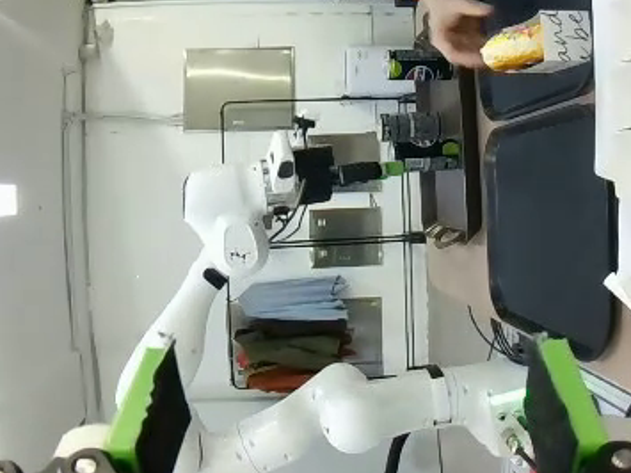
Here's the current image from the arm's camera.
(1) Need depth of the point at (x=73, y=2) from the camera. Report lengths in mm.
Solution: 4136 mm
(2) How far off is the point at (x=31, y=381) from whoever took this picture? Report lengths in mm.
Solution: 3375 mm
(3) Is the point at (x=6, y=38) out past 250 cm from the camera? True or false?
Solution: True
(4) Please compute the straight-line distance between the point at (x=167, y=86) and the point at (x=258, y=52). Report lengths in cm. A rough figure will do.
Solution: 68 cm
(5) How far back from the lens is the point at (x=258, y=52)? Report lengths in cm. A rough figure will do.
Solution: 442 cm
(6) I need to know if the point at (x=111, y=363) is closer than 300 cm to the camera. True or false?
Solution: False
